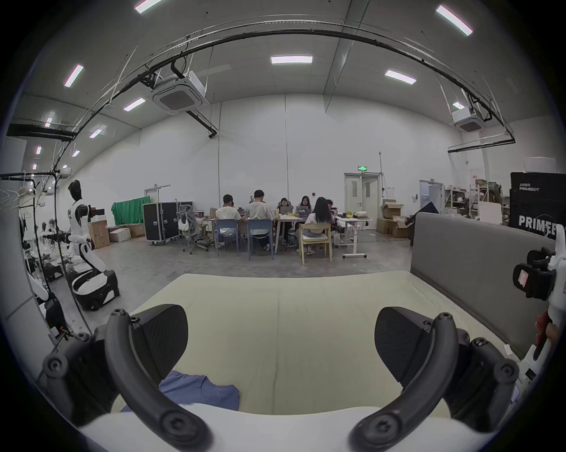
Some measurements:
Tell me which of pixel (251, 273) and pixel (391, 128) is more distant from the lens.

pixel (391, 128)

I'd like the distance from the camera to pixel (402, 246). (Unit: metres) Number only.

3.58

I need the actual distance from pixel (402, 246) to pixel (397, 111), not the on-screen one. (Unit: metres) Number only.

6.14

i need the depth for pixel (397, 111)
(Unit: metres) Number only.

5.10

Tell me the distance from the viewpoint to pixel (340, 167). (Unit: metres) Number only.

5.70

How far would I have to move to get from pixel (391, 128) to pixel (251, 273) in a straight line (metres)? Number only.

7.50

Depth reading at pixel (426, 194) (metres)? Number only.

5.68

